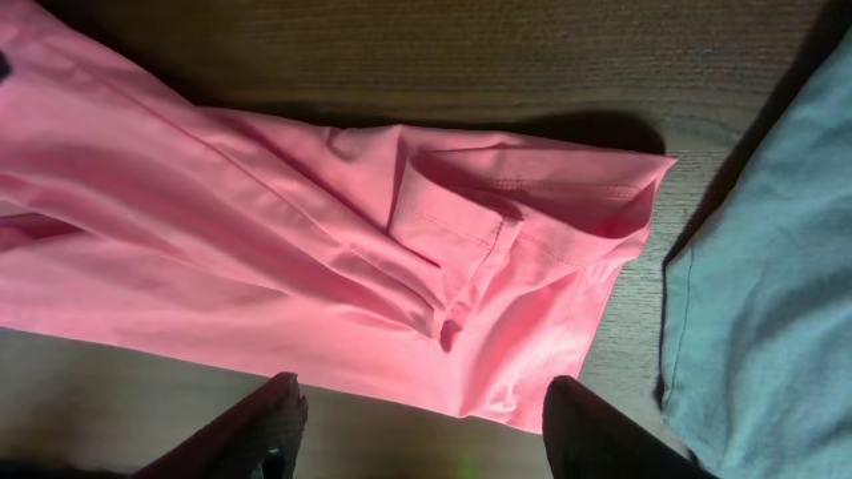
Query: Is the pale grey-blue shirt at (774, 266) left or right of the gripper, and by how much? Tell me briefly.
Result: Should be 16.8 cm to the right.
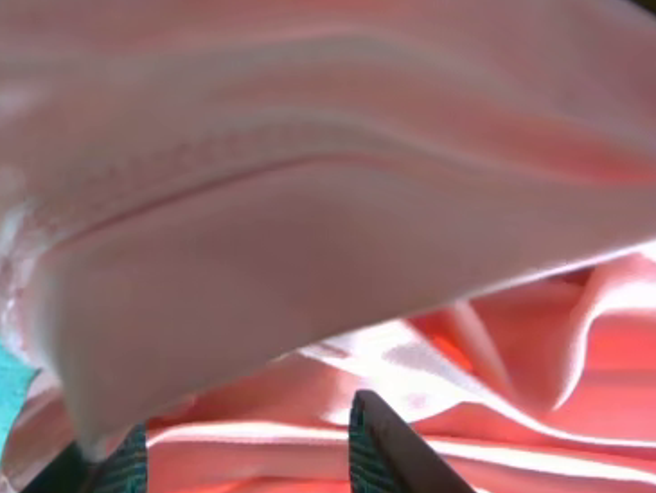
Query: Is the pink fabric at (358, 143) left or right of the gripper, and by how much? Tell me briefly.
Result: Should be 1.4 cm to the right.
